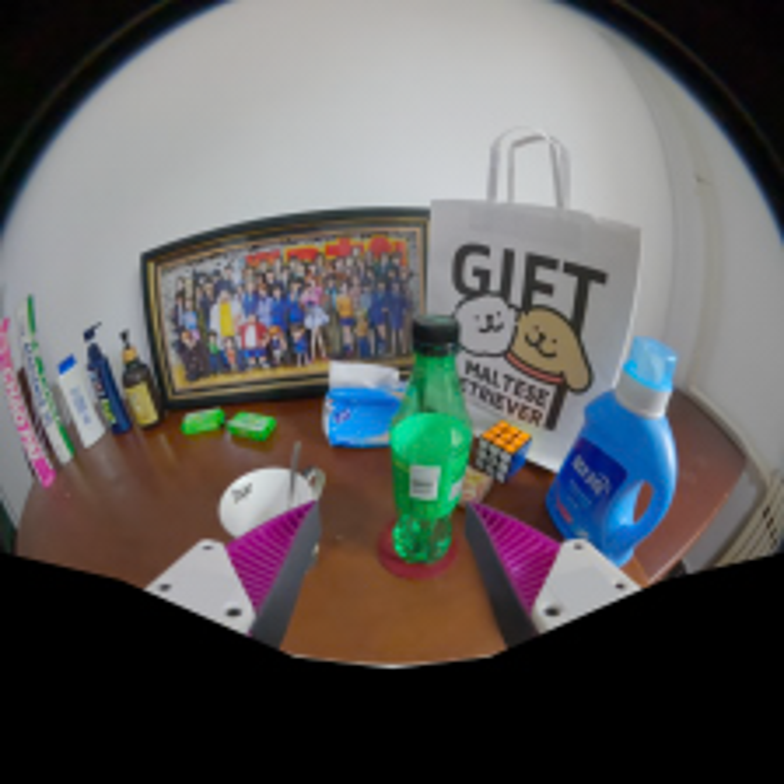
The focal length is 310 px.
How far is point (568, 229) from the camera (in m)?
0.265
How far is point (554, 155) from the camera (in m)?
0.227
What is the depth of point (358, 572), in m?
0.280
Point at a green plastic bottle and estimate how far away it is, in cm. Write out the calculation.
Position in the image: (432, 435)
Opposite edges: (390, 439), (470, 439)
Size in pixels = 470 − 390 = 80 px
Physical size ≈ 5.6 cm
Distance = focal length × physical size / size in pixels = 310 × 5.6 / 80 = 21.7 cm
